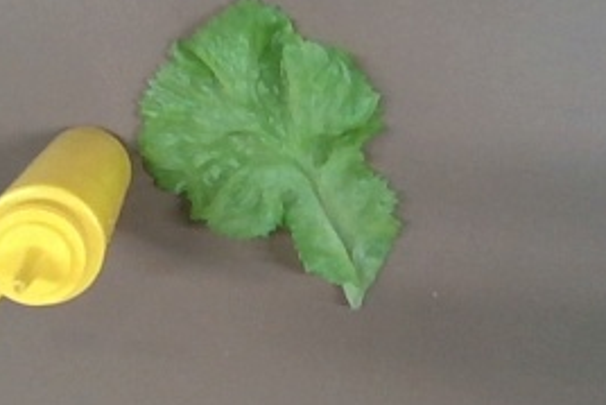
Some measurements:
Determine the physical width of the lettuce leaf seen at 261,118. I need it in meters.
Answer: Maybe 0.141 m.
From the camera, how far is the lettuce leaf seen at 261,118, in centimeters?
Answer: 44.9 cm.
